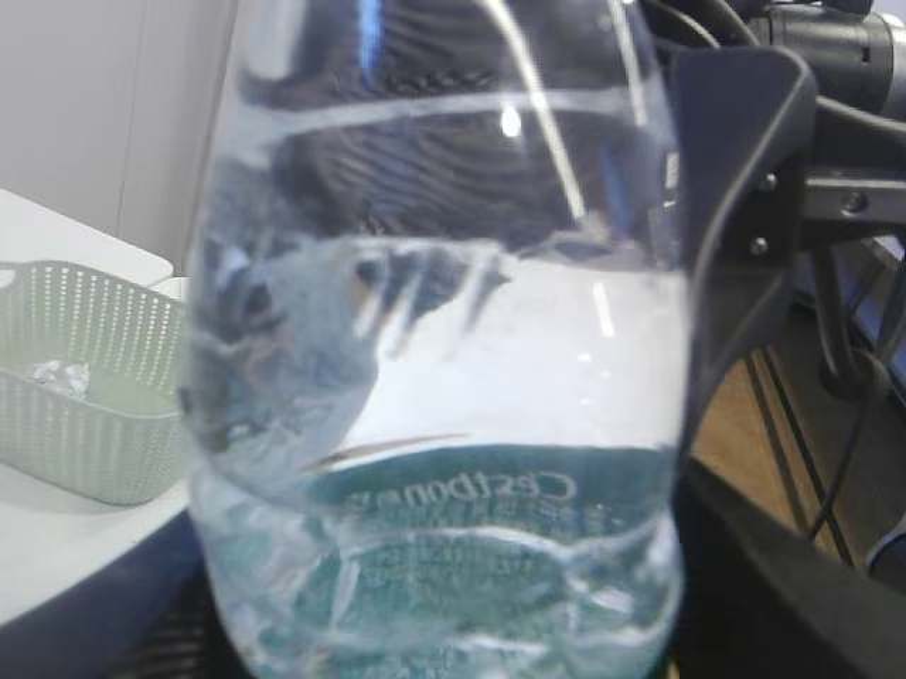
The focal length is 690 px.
### Where's the basket at (x=108, y=446) relative to the claw, left or right?
Left

### Would the basket at (x=108, y=446) remain out ahead of the end effector after it moves 10 centimeters forward? Yes or no?
Yes

